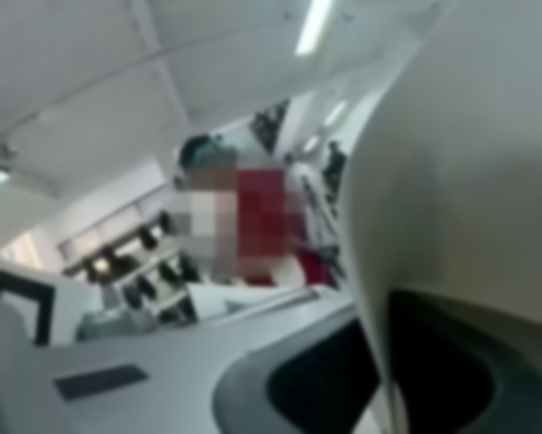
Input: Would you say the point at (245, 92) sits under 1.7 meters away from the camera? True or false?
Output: false
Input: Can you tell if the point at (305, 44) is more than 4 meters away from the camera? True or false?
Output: false
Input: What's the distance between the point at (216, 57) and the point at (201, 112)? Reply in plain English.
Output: About 1.02 meters, straight-line.
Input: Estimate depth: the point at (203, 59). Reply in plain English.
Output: 2.61 meters, roughly.
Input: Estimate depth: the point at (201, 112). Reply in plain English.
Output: Depth: 3.62 meters.
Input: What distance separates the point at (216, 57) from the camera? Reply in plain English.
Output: Somewhere near 2.67 meters.
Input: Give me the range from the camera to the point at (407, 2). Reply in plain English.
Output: Depth: 2.71 meters.
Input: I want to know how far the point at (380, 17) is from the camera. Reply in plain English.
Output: Approximately 2.90 meters.
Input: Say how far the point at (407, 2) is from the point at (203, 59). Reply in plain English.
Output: Estimated: 2.78 meters.
